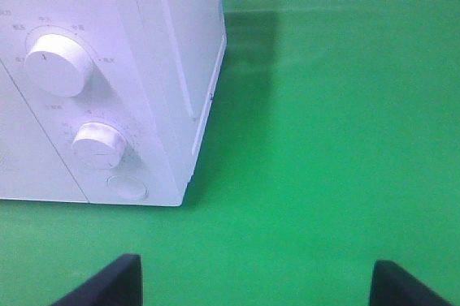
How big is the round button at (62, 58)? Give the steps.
Physical size: about 3.9 cm
Endpoints: (44, 89), (74, 40)
Size in the image = sqrt((74 - 44)^2 + (89 - 40)^2) = 57 px
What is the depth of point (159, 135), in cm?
32.0
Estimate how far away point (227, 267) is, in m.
0.362
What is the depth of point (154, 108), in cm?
30.6
